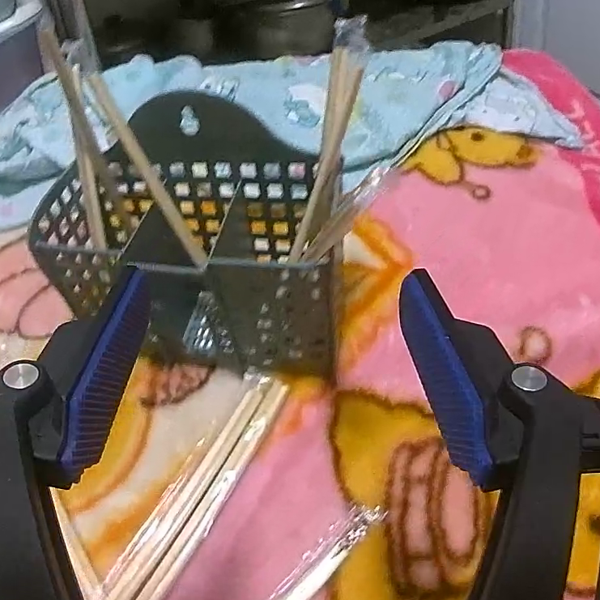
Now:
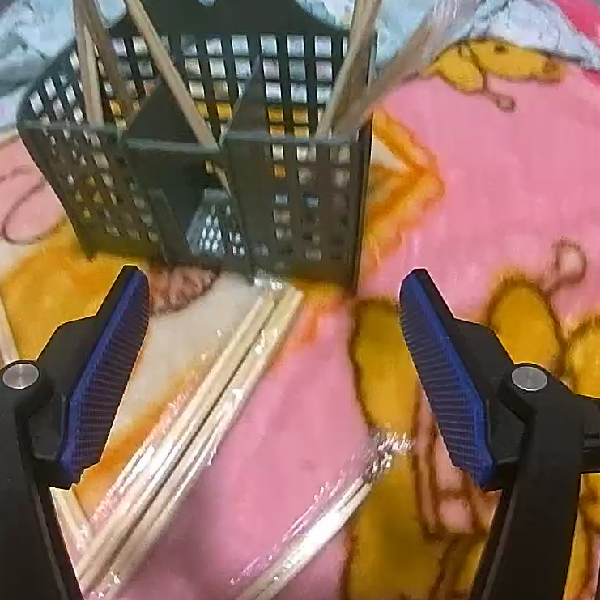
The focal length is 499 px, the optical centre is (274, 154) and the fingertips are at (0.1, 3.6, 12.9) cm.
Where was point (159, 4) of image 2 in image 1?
[148, 134]
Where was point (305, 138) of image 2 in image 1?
[282, 259]
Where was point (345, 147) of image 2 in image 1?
[315, 271]
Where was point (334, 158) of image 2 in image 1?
[307, 278]
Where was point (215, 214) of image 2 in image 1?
[209, 317]
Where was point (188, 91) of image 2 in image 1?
[178, 210]
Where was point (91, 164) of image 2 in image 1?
[94, 278]
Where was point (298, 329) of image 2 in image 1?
[284, 418]
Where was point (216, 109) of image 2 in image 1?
[205, 224]
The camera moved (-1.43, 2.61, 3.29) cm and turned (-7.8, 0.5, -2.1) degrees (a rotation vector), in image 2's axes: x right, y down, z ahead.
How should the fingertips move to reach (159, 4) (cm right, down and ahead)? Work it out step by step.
Same point in image 1: (148, 134)
Lens distortion: too large to triangulate
Depth by eye ≈ 25.7 cm
Right of the camera ≈ -6.2 cm
Down from the camera ≈ -8.2 cm
Offset = (right, down, depth) - fingertips = (-6.2, -8.2, 25.7) - (0.1, 3.6, 12.9) = (-6.3, -11.8, 12.8) cm
Is that point where the fingertips would close? no
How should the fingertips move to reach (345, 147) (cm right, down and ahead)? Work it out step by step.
Same point in image 1: (315, 271)
Lens distortion: small
Corrected for the turn = (315, 271) rotated by (7.8, -0.5, 2.1) degrees = (307, 202)
Disparity in y = 202 - 147 = 55 px
Pixels from centre = 202 - 154 = 48 px
Depth = (focal length · move down - pixels from centre · move ahead) / disparity = (499 · 2.61 - 48 · 3.29) / 55 = (1302.39 - 157.92) / 55 = 1144.47 / 55 = 20.8 cm
Right of the camera = (x - centre x) · depth / focal length = (345 - 274) · 20.8 / 499 = 3.0 cm
Down from the camera = (y - centre y) · depth / focal length = (147 - 154) · 20.8 / 499 = -0.3 cm
Offset = (right, down, depth) - fingertips = (3.0, -0.3, 20.8) - (0.1, 3.6, 12.9) = (2.9, -3.9, 7.9) cm
Is that point where the fingertips would close? no
